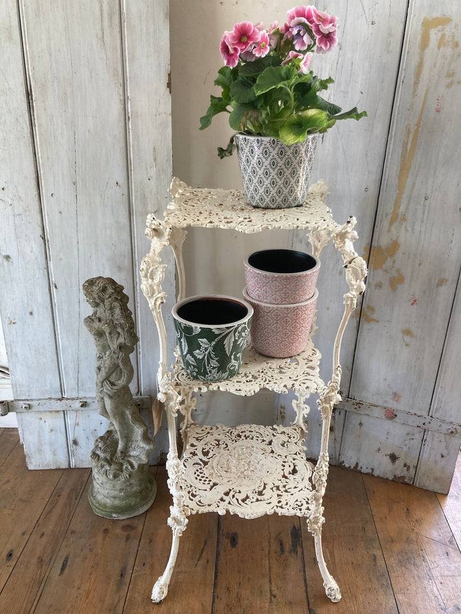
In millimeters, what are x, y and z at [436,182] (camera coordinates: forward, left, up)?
(1261, -517, 312)

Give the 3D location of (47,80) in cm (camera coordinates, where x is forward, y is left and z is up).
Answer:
(122, 44, 55)

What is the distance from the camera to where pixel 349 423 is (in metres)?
1.56

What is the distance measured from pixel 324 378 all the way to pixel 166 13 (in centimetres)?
107

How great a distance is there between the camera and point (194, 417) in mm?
1692

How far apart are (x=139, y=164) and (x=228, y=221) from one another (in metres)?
0.45

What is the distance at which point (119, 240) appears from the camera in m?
1.37

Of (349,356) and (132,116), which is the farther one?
(349,356)

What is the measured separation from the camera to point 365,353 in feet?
4.82

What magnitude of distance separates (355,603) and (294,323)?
2.33ft

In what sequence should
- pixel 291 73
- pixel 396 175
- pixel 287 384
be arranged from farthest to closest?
pixel 396 175
pixel 287 384
pixel 291 73

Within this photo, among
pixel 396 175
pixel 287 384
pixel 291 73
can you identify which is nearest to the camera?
pixel 291 73

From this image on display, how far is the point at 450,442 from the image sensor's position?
1.47 meters

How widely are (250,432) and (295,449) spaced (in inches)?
5.6

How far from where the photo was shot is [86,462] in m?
1.63

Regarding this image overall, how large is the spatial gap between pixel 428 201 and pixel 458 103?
24cm

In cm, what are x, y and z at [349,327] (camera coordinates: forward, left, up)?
(145, -34, -6)

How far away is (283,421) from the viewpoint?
163 cm

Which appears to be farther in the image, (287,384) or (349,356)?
(349,356)

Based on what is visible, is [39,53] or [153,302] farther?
[39,53]

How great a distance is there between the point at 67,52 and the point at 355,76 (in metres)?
0.70

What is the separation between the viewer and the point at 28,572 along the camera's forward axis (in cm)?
128

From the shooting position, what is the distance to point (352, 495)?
1.53 meters
